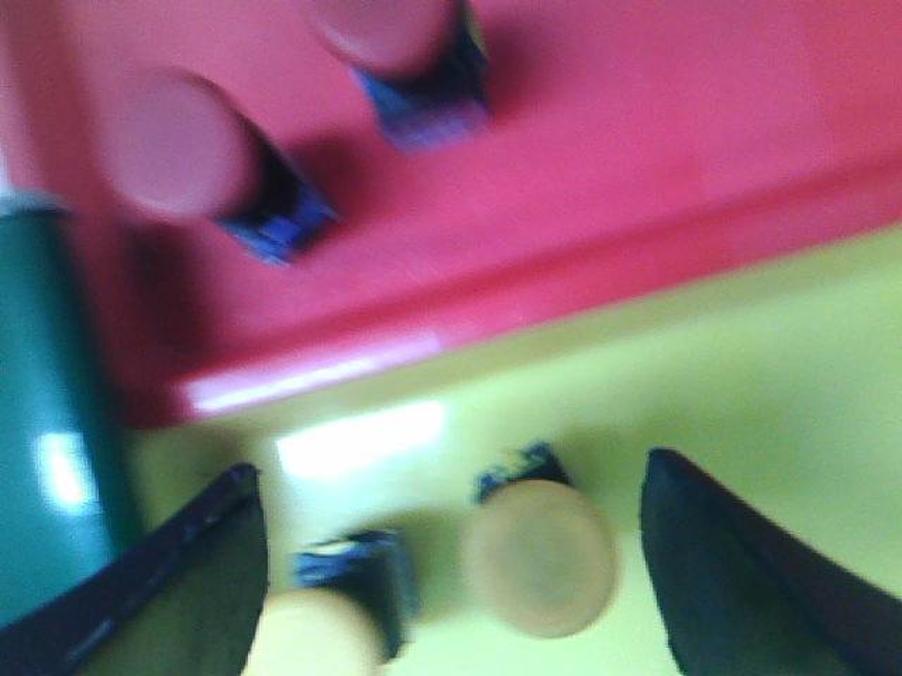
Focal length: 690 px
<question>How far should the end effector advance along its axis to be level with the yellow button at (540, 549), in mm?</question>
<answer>About 40 mm, forward only.</answer>
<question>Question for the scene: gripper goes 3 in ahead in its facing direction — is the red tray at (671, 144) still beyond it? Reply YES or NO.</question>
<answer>YES</answer>
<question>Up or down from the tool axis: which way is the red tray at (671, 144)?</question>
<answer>In the gripper's own frame, the vertical direction toward the red tray at (671, 144) is up.</answer>
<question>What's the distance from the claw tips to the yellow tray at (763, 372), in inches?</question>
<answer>The fingertips are 6.2 in from the yellow tray at (763, 372).</answer>
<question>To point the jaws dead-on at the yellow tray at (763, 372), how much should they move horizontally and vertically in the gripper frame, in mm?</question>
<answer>To line the gripper up with the yellow tray at (763, 372) in its own frame, it should move 102 mm to the right and 27 mm down.</answer>
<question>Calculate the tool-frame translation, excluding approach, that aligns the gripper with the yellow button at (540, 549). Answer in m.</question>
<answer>To line the gripper up with the yellow button at (540, 549) in its own frame, it should move 0.019 m to the right and 0.040 m down.</answer>
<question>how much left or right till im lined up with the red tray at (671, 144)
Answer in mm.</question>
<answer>For the red tray at (671, 144): 73 mm to the right.</answer>
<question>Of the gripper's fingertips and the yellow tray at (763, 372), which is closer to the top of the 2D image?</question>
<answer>The yellow tray at (763, 372) is closer to the top edge than the gripper's fingertips.</answer>
